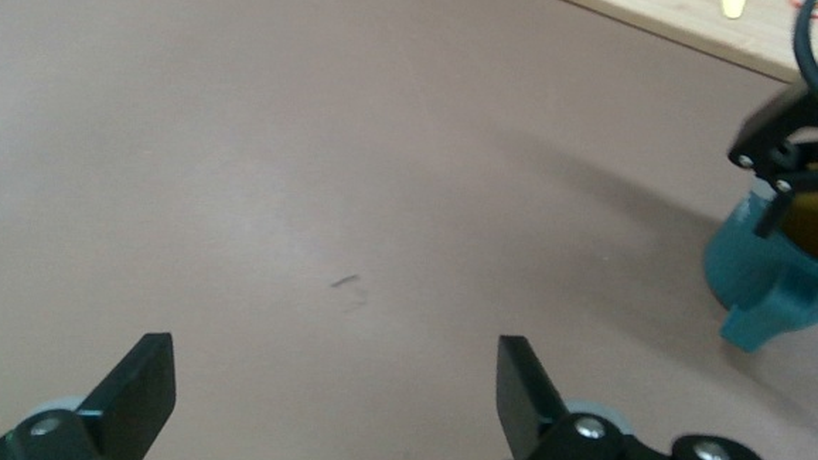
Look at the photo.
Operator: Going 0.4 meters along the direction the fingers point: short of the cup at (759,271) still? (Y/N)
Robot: N.
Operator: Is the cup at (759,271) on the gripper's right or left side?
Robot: Right.
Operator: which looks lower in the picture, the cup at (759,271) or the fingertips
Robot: The fingertips.
